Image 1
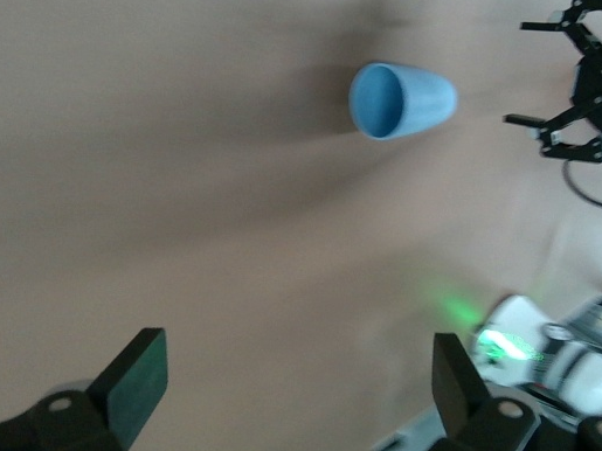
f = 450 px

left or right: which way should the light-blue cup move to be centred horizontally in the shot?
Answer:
left
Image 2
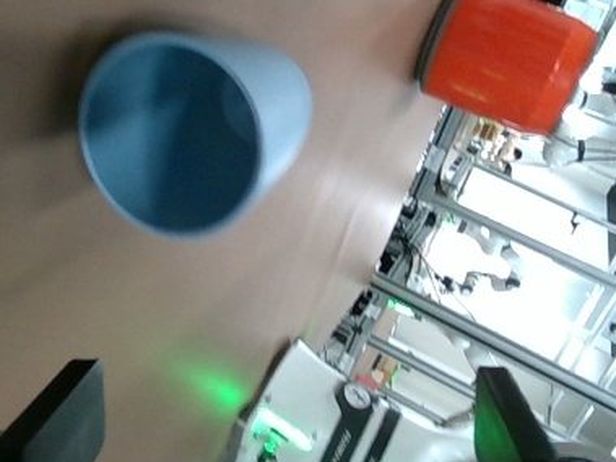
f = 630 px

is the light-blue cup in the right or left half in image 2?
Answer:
left
